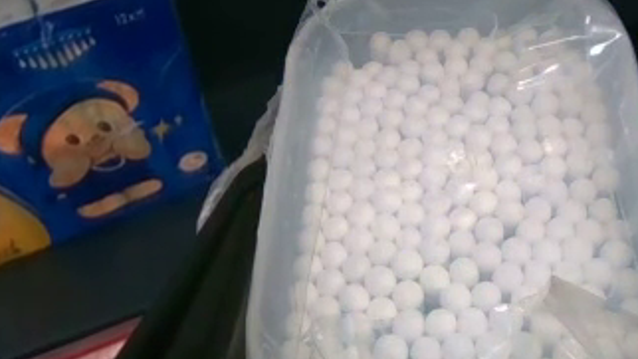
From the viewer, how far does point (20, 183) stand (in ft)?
1.067

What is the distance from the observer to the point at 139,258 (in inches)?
14.35

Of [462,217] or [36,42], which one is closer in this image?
[462,217]

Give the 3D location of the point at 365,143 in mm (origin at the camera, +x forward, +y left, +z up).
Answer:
(116, -8, 6)

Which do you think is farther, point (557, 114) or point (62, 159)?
point (62, 159)

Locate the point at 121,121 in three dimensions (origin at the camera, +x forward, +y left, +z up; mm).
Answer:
(325, 94, 27)

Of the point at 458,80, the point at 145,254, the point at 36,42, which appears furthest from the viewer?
the point at 145,254

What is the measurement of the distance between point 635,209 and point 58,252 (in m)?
0.332

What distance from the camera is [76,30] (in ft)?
0.915

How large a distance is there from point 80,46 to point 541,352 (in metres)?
0.248

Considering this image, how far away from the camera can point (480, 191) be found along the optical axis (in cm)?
10.6

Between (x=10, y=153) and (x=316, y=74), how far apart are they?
228 mm

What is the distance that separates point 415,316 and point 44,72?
0.779ft

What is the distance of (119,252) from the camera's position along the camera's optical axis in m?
0.367

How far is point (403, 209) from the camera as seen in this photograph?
0.107m

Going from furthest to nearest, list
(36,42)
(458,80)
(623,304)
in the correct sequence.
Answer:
(36,42)
(458,80)
(623,304)

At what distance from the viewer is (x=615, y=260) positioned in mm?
95

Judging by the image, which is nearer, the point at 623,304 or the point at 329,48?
the point at 623,304

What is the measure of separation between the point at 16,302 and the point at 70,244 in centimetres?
3.9

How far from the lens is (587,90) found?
0.115 meters

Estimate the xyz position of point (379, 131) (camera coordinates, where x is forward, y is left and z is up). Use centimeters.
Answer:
(11.7, -1.1, 0.9)

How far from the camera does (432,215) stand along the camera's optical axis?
105 millimetres

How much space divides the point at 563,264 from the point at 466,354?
21 mm
